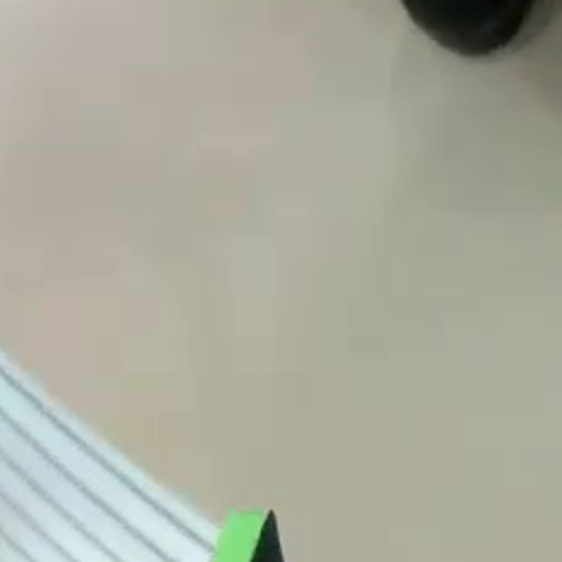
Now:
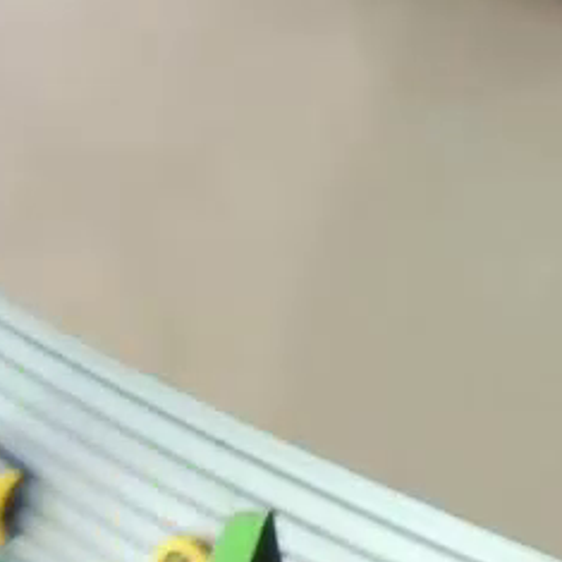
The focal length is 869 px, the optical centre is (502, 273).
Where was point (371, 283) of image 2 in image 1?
[360, 390]
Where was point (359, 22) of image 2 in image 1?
[396, 108]
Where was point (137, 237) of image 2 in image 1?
[121, 289]
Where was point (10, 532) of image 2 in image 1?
out of view
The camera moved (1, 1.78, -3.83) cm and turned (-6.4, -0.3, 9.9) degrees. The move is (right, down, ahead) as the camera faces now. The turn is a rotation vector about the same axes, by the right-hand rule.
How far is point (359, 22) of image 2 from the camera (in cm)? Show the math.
In image 1: (396, 108)
Lens distortion: too large to triangulate
Estimated depth ≈ 51.0 cm
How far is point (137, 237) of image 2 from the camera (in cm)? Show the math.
In image 1: (121, 289)
Lens distortion: too large to triangulate
Estimated depth ≈ 54.3 cm
